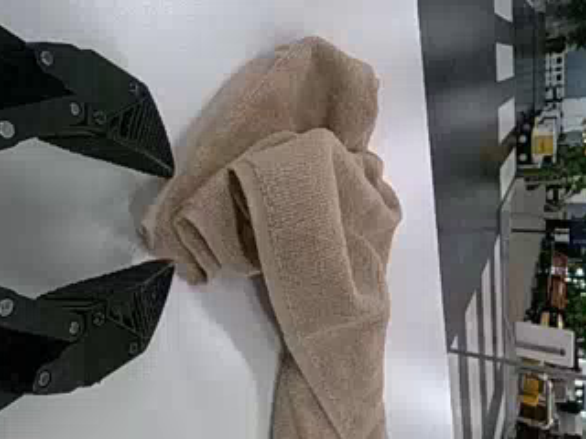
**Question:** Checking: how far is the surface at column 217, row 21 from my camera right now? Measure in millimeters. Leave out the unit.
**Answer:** 260

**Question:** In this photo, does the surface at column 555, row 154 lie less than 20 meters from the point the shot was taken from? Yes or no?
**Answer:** yes

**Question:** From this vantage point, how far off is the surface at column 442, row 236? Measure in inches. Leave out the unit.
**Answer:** 141.2

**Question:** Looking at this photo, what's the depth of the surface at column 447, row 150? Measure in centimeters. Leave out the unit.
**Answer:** 366.6

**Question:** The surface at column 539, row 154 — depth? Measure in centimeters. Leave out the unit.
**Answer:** 762.3

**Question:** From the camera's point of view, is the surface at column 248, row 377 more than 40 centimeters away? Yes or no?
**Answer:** no

